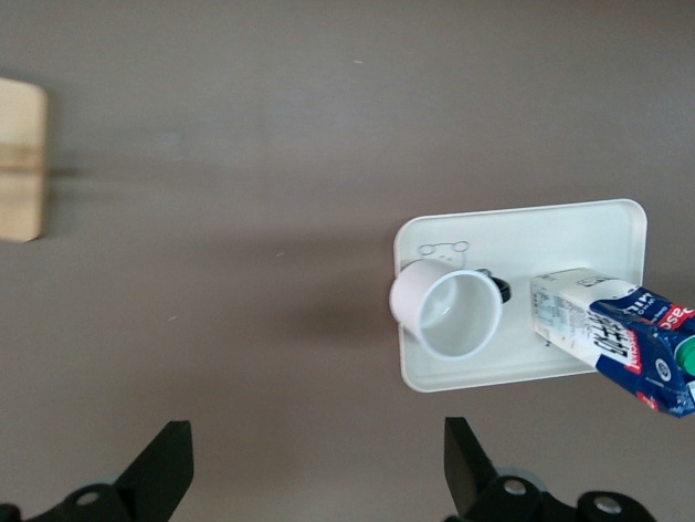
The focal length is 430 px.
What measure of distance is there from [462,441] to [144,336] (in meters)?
0.459

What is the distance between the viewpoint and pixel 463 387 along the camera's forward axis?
1.791ft

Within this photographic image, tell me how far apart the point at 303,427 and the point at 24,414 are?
33.1 cm

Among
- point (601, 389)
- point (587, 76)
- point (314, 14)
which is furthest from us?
point (601, 389)

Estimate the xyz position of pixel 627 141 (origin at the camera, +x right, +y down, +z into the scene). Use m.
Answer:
(0.327, -0.140, 0.498)

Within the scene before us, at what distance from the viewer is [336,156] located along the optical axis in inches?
18.68

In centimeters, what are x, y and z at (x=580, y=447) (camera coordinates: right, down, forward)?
(32.0, 25.6, 57.8)

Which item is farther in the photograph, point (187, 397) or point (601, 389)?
point (601, 389)

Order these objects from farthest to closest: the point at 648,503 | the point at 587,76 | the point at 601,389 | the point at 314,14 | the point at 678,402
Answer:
the point at 648,503, the point at 601,389, the point at 587,76, the point at 314,14, the point at 678,402

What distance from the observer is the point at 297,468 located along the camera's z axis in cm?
54.8

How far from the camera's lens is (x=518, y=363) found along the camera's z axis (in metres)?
0.544

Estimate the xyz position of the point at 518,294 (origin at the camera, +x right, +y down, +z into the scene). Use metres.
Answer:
(0.211, 0.042, 0.526)

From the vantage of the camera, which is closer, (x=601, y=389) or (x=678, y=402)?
(x=678, y=402)

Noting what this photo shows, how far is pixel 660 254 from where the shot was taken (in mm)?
531

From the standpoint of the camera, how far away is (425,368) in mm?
533

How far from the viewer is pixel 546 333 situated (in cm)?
50.7

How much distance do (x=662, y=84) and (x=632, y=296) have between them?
0.263 meters

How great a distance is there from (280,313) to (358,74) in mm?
280

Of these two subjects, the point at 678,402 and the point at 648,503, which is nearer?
the point at 678,402

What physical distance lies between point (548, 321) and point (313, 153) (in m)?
0.334

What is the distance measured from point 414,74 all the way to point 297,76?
12.6cm

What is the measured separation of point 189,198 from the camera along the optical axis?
47.0cm

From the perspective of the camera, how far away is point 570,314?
45.9cm
